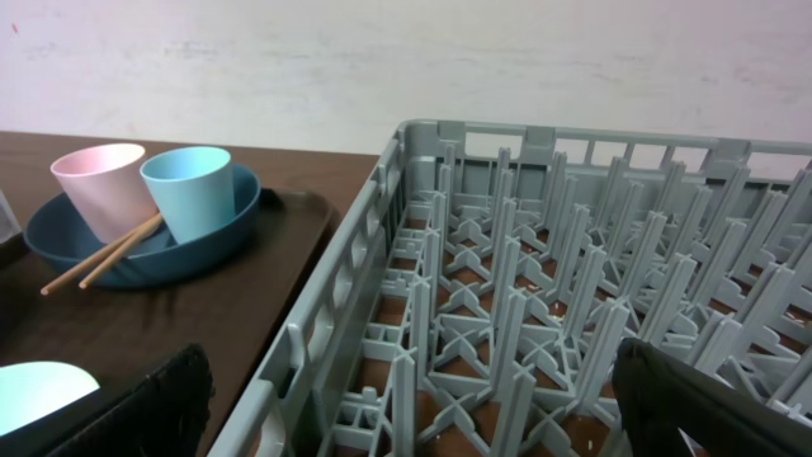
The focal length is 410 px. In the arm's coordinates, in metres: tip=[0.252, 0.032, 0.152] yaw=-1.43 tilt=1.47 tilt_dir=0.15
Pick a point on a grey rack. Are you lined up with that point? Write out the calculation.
Grey rack: at (588, 260)
Where the gripper would land if lowered vertically: below the image
Error right in the image ≈ 0.125 m
Error up in the image ≈ 0.169 m
Image right, in the arm's axes = (cos(yaw), sin(yaw)) = (cos(-1.43), sin(-1.43)) = (0.140, -0.990)
Image up, in the arm's axes = (-sin(yaw), cos(yaw)) = (0.990, 0.140)
Move = error right × image right + error up × image up = 0.125 × (0.140, -0.990) + 0.169 × (0.990, 0.140) = (0.185, -0.100) m
Goal = tip + move = (0.252, 0.032) + (0.185, -0.100) = (0.437, -0.068) m
Distance to move = √(0.185² + (-0.100)²) = 0.210 m
Lined up (within 0.02 m)? 0.210 ≥ 0.02, so no
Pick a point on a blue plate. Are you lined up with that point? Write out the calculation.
Blue plate: at (161, 262)
Where the gripper would land if lowered vertically: below the image
Error right in the image ≈ -0.202 m
Error up in the image ≈ 0.209 m
Image right, in the arm's axes = (cos(yaw), sin(yaw)) = (cos(-1.43), sin(-1.43)) = (0.140, -0.990)
Image up, in the arm's axes = (-sin(yaw), cos(yaw)) = (0.990, 0.140)
Move = error right × image right + error up × image up = -0.202 × (0.140, -0.990) + 0.209 × (0.990, 0.140) = (0.179, 0.229) m
Goal = tip + move = (0.252, 0.032) + (0.179, 0.229) = (0.431, 0.261) m
Distance to move = √(0.179² + 0.229²) = 0.291 m
Lined up (within 0.02 m)? 0.291 ≥ 0.02, so no
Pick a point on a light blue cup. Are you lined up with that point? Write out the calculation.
Light blue cup: at (170, 169)
Where the gripper would land if lowered vertically: below the image
Error right in the image ≈ -0.222 m
Error up in the image ≈ 0.293 m
Image right, in the arm's axes = (cos(yaw), sin(yaw)) = (cos(-1.43), sin(-1.43)) = (0.140, -0.990)
Image up, in the arm's axes = (-sin(yaw), cos(yaw)) = (0.990, 0.140)
Move = error right × image right + error up × image up = -0.222 × (0.140, -0.990) + 0.293 × (0.990, 0.140) = (0.259, 0.261) m
Goal = tip + move = (0.252, 0.032) + (0.259, 0.261) = (0.511, 0.293) m
Distance to move = √(0.259² + 0.261²) = 0.368 m
Lined up (within 0.02 m)? 0.368 ≥ 0.02, so no
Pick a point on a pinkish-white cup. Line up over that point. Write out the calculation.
Pinkish-white cup: at (119, 208)
Where the gripper would land if lowered vertically: below the image
Error right in the image ≈ -0.265 m
Error up in the image ≈ 0.267 m
Image right, in the arm's axes = (cos(yaw), sin(yaw)) = (cos(-1.43), sin(-1.43)) = (0.140, -0.990)
Image up, in the arm's axes = (-sin(yaw), cos(yaw)) = (0.990, 0.140)
Move = error right × image right + error up × image up = -0.265 × (0.140, -0.990) + 0.267 × (0.990, 0.140) = (0.227, 0.300) m
Goal = tip + move = (0.252, 0.032) + (0.227, 0.300) = (0.479, 0.332) m
Distance to move = √(0.227² + 0.300²) = 0.376 m
Already lined up (within 0.02 m)? 0.376 ≥ 0.02, so no
